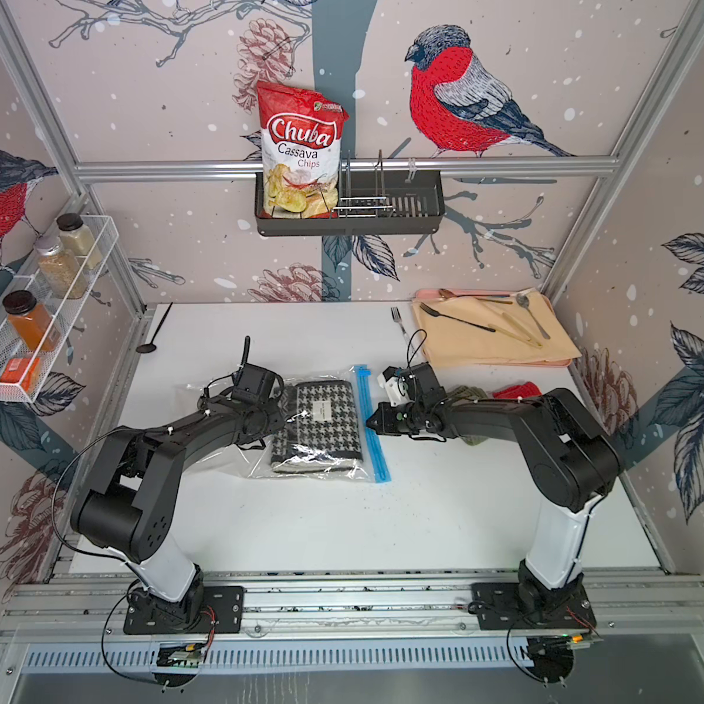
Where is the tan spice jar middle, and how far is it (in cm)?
(61, 269), 76.1 cm
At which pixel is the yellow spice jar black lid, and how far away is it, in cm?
(74, 236), 82.0 cm
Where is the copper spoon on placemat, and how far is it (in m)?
(444, 294), 1.242 m
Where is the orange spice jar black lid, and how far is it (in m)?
(32, 325), 0.680 m
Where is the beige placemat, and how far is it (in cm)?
(517, 326), 117.2 cm
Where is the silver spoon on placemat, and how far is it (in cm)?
(523, 300), 122.9 cm
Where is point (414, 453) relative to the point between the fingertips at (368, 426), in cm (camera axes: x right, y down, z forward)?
9.3, 4.9, -5.5
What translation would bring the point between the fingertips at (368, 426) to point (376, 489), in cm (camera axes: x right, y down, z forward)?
0.4, 11.1, -10.1
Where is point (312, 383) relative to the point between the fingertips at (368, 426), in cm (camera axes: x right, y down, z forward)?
-13.1, -9.5, 3.6
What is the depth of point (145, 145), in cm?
93.7
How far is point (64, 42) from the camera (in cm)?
79.0
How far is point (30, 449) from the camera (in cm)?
83.0
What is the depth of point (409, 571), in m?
0.813
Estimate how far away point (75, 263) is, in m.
0.798
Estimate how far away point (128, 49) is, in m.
0.792
